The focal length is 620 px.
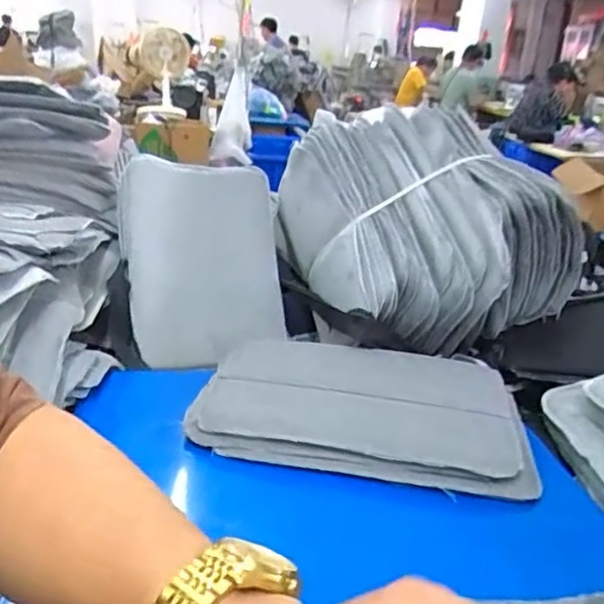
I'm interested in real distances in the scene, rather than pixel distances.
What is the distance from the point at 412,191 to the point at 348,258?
0.137m

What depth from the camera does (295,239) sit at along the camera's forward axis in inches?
41.46

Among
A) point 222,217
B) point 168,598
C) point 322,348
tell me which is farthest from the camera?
point 222,217

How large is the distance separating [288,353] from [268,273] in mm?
197

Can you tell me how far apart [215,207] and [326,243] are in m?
0.197

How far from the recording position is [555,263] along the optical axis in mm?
928

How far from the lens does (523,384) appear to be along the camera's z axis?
86.2 centimetres

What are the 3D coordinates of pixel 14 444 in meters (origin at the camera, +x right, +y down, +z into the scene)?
(-0.140, 0.070, 0.302)

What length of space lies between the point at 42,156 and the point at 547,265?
82.3cm

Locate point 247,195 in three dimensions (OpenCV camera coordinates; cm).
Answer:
(-9.3, -18.2, 105.0)

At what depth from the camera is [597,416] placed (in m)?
0.691

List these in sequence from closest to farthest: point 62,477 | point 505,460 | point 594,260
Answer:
1. point 62,477
2. point 505,460
3. point 594,260

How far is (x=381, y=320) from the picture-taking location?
0.881 meters

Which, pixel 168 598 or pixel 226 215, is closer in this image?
pixel 168 598

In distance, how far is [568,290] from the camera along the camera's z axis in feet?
3.159

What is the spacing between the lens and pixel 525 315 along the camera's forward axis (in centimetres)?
99.9

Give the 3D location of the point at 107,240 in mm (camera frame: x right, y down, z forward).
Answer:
(-317, -100, 1006)

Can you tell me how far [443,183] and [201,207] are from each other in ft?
1.275

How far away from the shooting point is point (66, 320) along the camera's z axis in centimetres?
68.6

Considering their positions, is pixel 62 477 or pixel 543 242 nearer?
pixel 62 477

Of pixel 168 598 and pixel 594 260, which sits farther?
pixel 594 260

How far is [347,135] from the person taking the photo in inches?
39.41

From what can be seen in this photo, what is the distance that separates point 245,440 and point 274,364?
0.521ft
